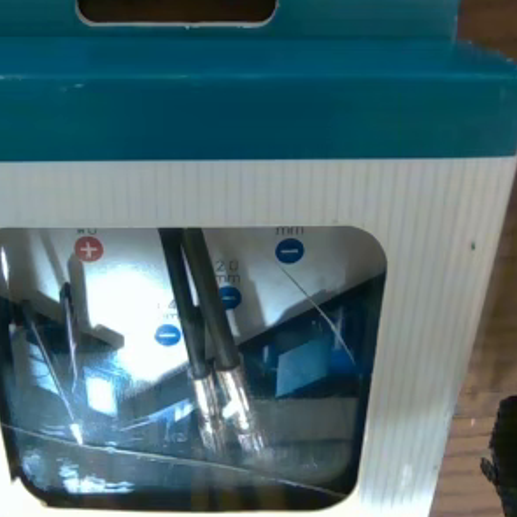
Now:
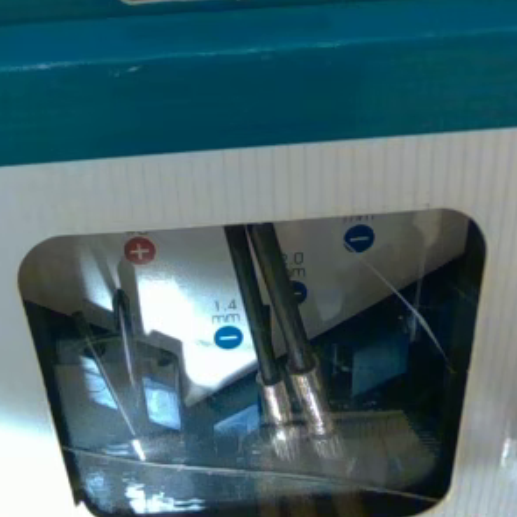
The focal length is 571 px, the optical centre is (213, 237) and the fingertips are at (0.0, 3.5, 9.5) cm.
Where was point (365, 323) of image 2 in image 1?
[291, 329]
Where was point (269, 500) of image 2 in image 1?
[198, 487]
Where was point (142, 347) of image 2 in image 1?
[86, 338]
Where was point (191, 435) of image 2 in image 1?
[124, 421]
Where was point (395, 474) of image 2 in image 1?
[309, 470]
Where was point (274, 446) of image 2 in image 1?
[201, 437]
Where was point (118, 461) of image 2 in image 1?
[54, 441]
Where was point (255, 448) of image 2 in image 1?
[181, 436]
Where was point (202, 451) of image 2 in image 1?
[132, 436]
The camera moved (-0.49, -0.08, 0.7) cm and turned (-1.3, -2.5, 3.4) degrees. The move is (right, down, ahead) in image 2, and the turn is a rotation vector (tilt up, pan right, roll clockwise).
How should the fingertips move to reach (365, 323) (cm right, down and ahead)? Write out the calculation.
In image 1: (291, 329)
Lens distortion: small
Corrected for the turn = (291, 329) rotated by (1.3, 2.5, -3.4) degrees = (321, 311)
Parallax in x = 321 - 365 = -44 px
Pixels from centre = 321 - 213 = 108 px
Depth = (focal length * move right - pixels from centre * move ahead) / parallax = (571 * (-0.49) - 108 * 0.7) / (-44) = (-279.79 - 75.6) / (-44) = -355.39 / (-44) = 8.1 cm
Right of the camera = (x - centre x) * depth / focal length = (365 - 213) * 8.1 / 571 = 2.2 cm
Down from the camera = (y - centre y) * depth / focal length = (323 - 237) * 8.1 / 571 = 1.2 cm
Offset = (right, down, depth) - fingertips = (2.2, 1.2, 8.1) - (0.0, 3.5, 9.5) = (2.2, -2.3, -1.4) cm
Between the fingers? no
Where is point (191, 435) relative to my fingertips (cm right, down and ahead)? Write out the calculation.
In image 1: (124, 421)
Lens distortion: small
Corrected for the turn = (124, 421) rotated by (1.3, 2.5, -3.4) degrees = (160, 410)
Parallax in x = 160 - 191 = -31 px
Pixels from centre = 160 - 213 = -53 px
Depth = (focal length * move right - pixels from centre * move ahead) / parallax = (571 * (-0.49) - (-53) * 0.7) / (-31) = (-279.79 - (-37.1)) / (-31) = -242.69 / (-31) = 7.8 cm
Right of the camera = (x - centre x) * depth / focal length = (191 - 213) * 7.8 / 571 = -0.3 cm
Down from the camera = (y - centre y) * depth / focal length = (435 - 237) * 7.8 / 571 = 2.7 cm
Offset = (right, down, depth) - fingertips = (-0.3, 2.7, 7.8) - (0.0, 3.5, 9.5) = (-0.3, -0.8, -1.7) cm
Between the fingers? maybe
